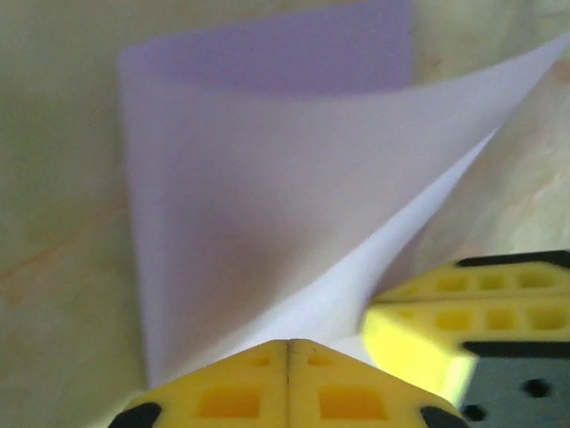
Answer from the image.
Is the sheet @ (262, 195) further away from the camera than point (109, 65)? yes
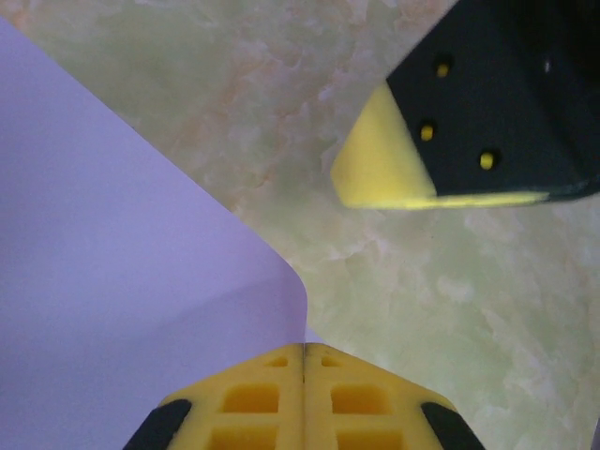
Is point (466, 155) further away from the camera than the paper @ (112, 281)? no
